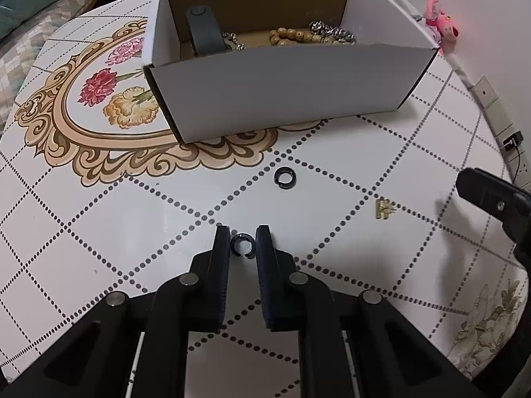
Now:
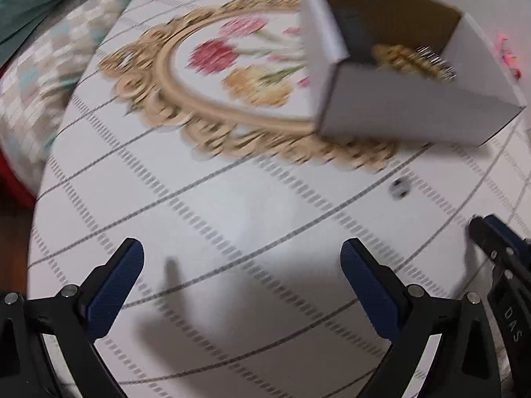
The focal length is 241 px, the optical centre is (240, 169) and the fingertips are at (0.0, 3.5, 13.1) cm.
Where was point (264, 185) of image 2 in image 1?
[134, 203]
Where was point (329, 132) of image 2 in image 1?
[190, 139]
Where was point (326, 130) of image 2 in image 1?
[185, 138]
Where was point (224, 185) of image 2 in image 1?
[103, 209]
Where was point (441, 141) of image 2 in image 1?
[338, 115]
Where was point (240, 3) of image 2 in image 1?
[128, 28]
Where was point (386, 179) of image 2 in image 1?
[263, 173]
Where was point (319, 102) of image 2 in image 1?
[162, 111]
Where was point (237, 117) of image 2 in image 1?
[112, 142]
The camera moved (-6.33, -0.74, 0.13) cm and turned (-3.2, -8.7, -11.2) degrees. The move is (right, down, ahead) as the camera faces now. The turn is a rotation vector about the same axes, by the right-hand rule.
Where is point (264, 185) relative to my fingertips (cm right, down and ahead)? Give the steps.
Same point in image 1: (134, 203)
Lens distortion: too large to triangulate
Depth by eye ≈ 15.2 cm
Right of the camera = (x - centre x) × depth / focal length = (264 - 240) × 15.2 / 241 = 1.5 cm
Down from the camera = (y - centre y) × depth / focal length = (185 - 169) × 15.2 / 241 = 1.0 cm
From the fingertips = (right, down, depth) - fingertips = (1.5, 1.0, 15.2) - (0.0, 3.5, 13.1) = (1.5, -2.5, 2.1) cm
Would the fingertips close on that exact spot? no
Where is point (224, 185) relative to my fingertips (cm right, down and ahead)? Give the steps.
Same point in image 1: (103, 209)
Lens distortion: too large to triangulate
Depth by eye ≈ 15.5 cm
Right of the camera = (x - centre x) × depth / focal length = (224 - 240) × 15.5 / 241 = -1.0 cm
Down from the camera = (y - centre y) × depth / focal length = (185 - 169) × 15.5 / 241 = 1.0 cm
From the fingertips = (right, down, depth) - fingertips = (-1.0, 1.0, 15.5) - (0.0, 3.5, 13.1) = (-1.0, -2.5, 2.4) cm
Would the fingertips close on that exact spot? no
